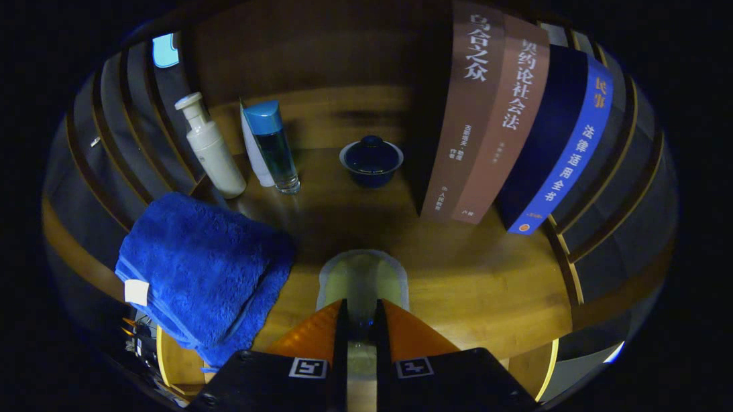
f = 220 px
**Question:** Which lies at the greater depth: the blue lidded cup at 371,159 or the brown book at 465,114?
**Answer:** The blue lidded cup, it's more distant.

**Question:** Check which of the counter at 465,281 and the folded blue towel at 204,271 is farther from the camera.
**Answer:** The counter is farther.

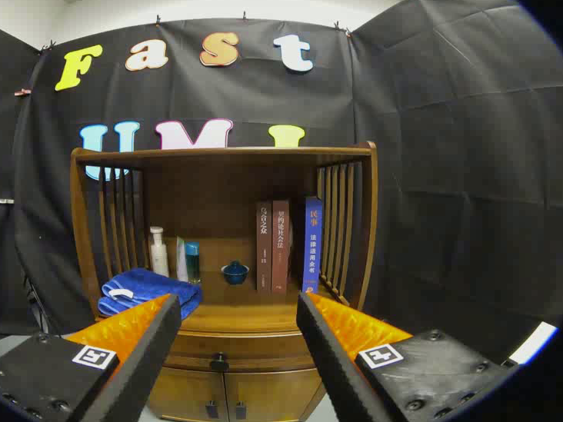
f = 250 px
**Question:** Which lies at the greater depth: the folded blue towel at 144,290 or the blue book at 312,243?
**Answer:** The blue book, it's more distant.

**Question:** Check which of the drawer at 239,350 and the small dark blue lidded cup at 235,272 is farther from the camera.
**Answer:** The small dark blue lidded cup is farther.

